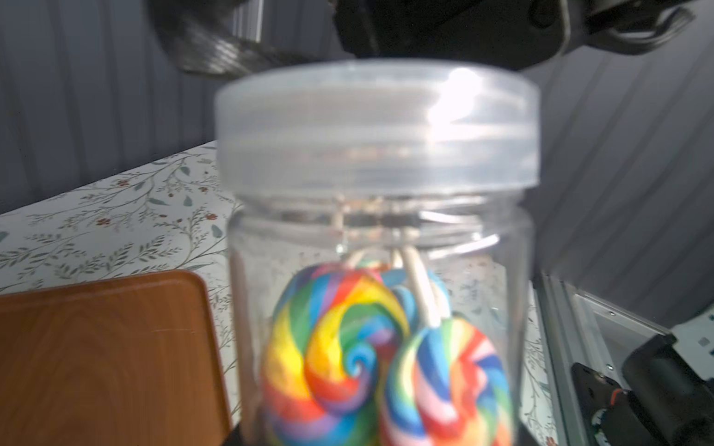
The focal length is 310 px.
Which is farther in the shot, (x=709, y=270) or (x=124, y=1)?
(x=709, y=270)

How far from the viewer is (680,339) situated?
0.280m

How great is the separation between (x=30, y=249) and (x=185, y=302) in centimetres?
18.5

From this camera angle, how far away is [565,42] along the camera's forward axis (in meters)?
0.060

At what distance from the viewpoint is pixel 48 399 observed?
0.271m

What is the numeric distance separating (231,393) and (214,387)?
16 millimetres

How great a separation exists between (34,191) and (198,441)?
39.3 centimetres

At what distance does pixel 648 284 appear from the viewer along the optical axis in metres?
0.555

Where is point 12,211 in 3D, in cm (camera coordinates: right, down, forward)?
(-42.2, -1.4, 40.9)

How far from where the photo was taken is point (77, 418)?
26.6 centimetres

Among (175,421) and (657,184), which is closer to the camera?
(175,421)

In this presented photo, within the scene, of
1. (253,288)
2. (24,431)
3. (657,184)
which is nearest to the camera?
(253,288)

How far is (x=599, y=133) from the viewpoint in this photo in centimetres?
47.7

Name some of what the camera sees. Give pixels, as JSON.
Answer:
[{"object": "candies", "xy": [364, 374]}, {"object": "lid", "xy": [376, 124]}]

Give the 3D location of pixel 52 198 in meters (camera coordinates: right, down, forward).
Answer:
(-0.407, -0.033, 0.443)

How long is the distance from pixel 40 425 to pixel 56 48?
1.262 ft

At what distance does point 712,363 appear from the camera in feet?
0.839

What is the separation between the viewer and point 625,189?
0.500m
